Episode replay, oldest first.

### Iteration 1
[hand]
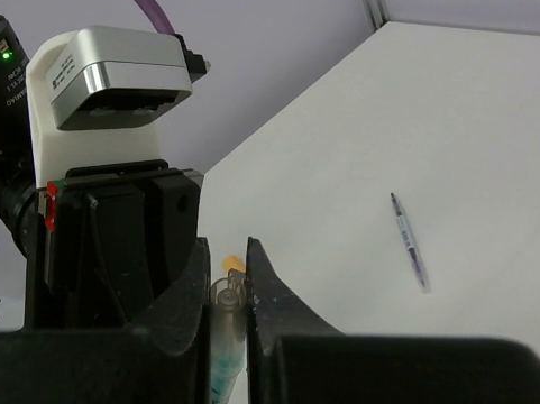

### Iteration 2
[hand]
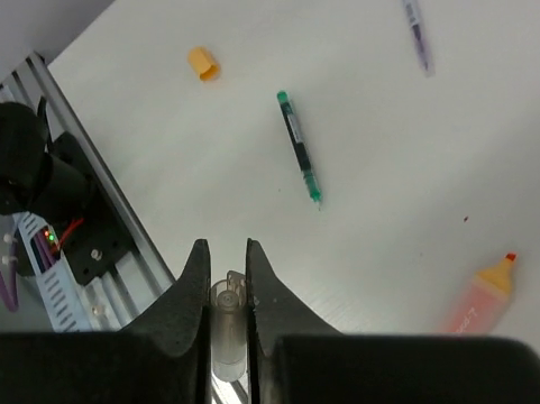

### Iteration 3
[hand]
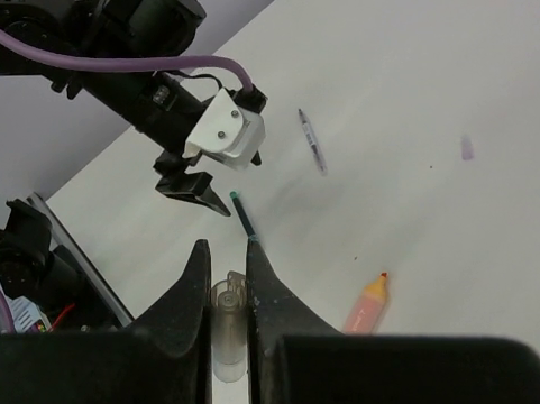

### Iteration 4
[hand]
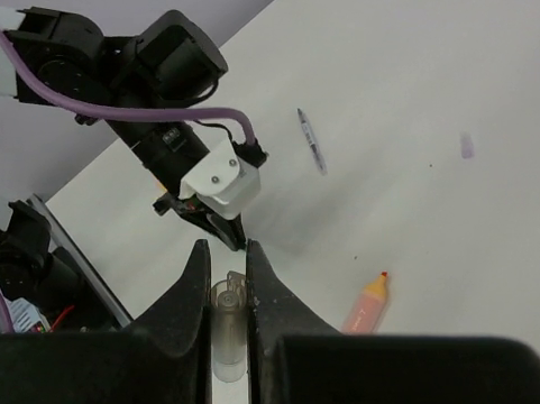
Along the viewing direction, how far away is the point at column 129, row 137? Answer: Roughly 38.2cm.
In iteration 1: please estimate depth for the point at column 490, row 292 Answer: Roughly 42.6cm.
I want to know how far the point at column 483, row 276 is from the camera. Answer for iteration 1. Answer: Looks like 43.9cm.
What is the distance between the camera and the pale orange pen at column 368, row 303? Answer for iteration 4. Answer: 40.5cm, roughly.
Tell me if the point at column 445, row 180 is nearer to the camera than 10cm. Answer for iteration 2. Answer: No.
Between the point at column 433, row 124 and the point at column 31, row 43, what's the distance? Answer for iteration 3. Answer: Best guess: 43.4cm.
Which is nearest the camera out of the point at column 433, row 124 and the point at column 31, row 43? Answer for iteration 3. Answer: It looks like the point at column 31, row 43 is nearer.
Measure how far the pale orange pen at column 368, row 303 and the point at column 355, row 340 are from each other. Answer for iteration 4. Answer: 38.7cm
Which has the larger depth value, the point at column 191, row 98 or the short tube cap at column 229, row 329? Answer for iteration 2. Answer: The point at column 191, row 98 sits farther back.
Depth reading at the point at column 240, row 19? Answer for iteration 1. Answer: Estimated at 74.5cm.
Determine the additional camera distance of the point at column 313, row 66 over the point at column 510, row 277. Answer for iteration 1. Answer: My estimate is 43.8cm.
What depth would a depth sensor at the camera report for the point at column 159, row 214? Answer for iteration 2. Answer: About 42.5cm from the camera.
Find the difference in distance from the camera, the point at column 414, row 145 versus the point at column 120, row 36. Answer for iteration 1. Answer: I'd say 45.5cm.
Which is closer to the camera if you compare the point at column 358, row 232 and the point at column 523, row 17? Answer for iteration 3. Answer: It's the point at column 358, row 232.
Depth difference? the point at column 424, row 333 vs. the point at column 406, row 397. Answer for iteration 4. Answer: Estimated 34.9cm.
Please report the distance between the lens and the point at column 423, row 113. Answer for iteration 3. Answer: It's about 55.0cm away.
